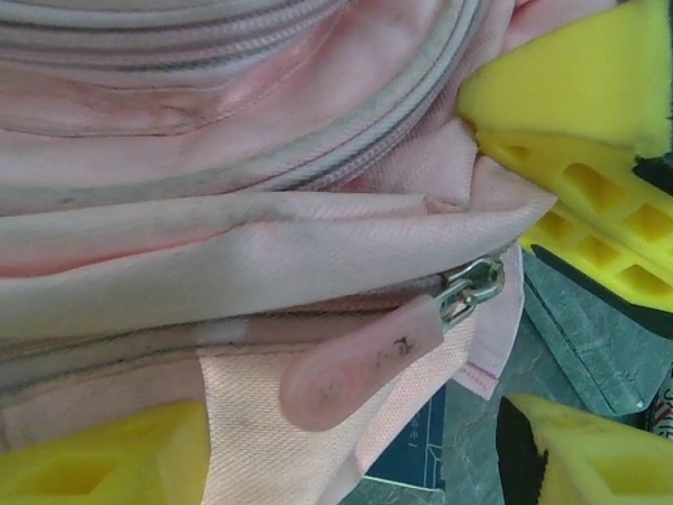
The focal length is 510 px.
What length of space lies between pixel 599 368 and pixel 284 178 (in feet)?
0.897

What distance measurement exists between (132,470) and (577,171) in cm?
8.7

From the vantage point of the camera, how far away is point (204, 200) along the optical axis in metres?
0.084

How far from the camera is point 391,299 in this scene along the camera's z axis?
3.82 inches

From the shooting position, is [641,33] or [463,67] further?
[463,67]

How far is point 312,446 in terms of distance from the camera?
0.314 ft

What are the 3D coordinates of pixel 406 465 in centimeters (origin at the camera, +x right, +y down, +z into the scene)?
(3.2, 9.8, 23.8)

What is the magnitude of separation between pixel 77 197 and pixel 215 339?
0.033 meters

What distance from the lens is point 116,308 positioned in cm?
7.9

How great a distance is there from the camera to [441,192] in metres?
0.099

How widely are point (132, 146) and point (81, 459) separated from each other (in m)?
0.050

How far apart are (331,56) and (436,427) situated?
8.06 inches

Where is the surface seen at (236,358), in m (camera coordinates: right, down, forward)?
(-0.018, 0.019, 0.092)

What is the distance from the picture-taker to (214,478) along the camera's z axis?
93 mm

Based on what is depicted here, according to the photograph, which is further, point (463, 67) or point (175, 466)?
point (463, 67)

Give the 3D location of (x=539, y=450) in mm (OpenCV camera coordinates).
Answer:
(28, 28, 72)

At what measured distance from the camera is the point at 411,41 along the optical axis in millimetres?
99

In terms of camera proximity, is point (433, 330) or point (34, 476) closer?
point (34, 476)

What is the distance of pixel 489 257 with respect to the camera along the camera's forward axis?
0.098 meters

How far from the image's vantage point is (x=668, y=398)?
12.57 inches

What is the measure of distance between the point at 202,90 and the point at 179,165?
0.014m
